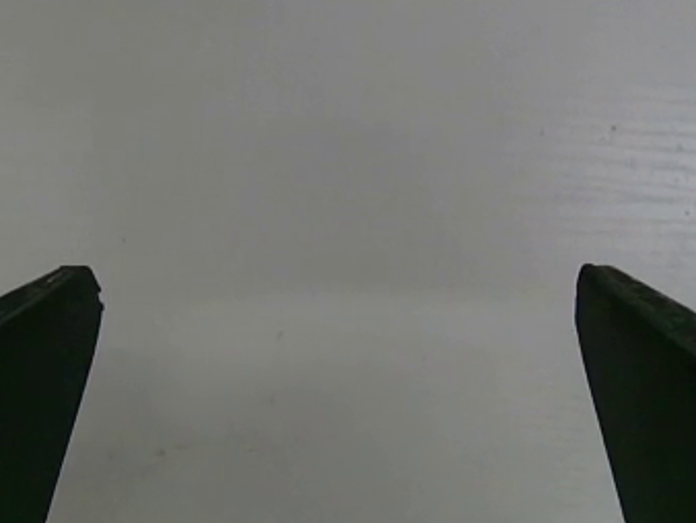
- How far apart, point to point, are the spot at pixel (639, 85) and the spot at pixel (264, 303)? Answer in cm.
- roughly 13.8 cm
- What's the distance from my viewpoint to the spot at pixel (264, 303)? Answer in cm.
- roughly 26.4 cm
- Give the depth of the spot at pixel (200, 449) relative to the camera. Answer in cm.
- roughly 26.5 cm
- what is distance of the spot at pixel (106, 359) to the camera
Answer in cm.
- roughly 27.2 cm
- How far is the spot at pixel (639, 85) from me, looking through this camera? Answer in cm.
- roughly 24.7 cm
